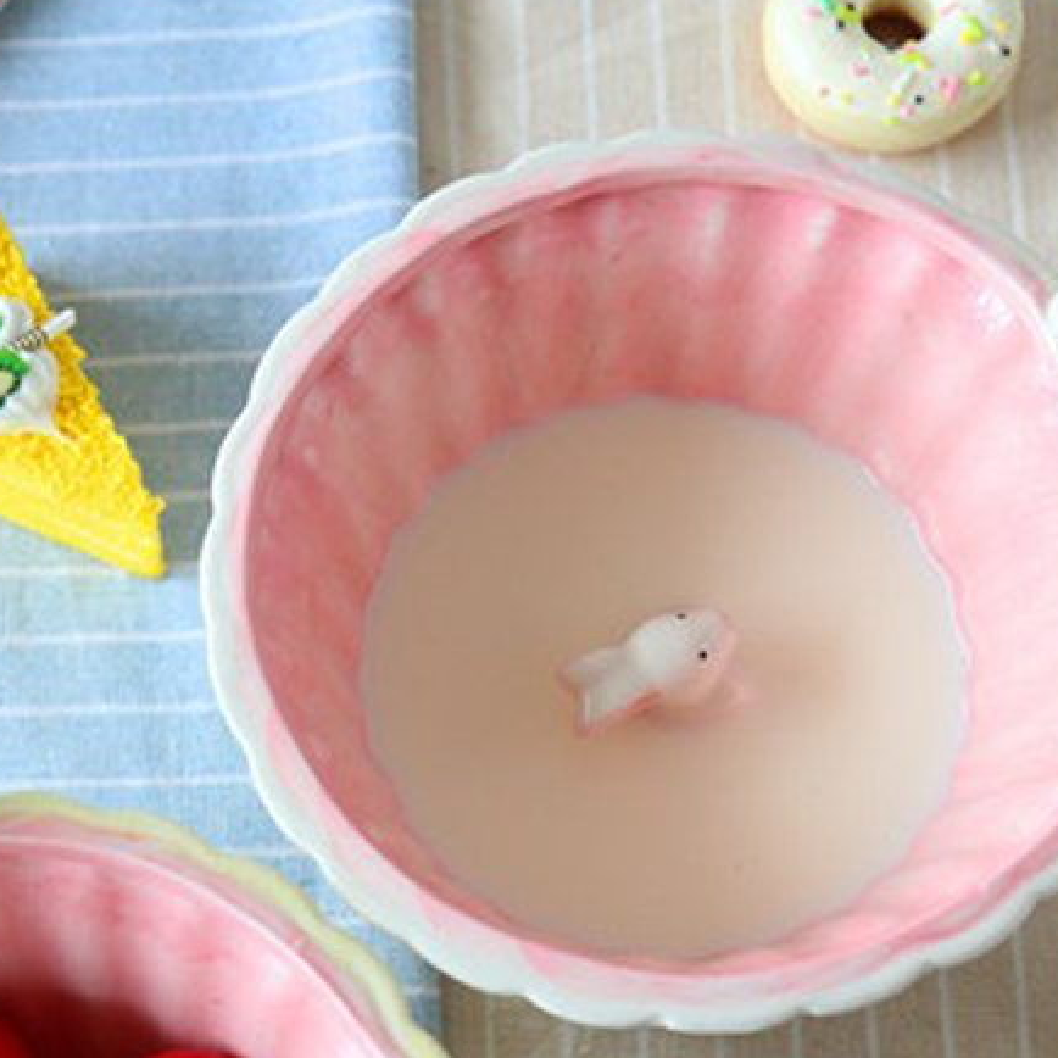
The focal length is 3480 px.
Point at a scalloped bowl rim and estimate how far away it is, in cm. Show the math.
Location: (544, 956)
Edges: (347, 262), (903, 986)
Span in pixels = sqrt((903 - 347)^2 + (986 - 262)^2) = 913 px
Real span: about 14.0 cm
Distance from the camera = focal length * real span / span in pixels = 3480 * 14.0 / 913 = 53.4 cm
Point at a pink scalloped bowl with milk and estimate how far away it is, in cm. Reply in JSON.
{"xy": [766, 347], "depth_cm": 59.8}
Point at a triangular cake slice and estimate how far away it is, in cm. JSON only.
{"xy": [10, 464], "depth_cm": 61.5}
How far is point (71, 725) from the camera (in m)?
0.620
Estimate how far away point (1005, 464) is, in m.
0.576
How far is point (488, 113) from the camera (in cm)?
65.5
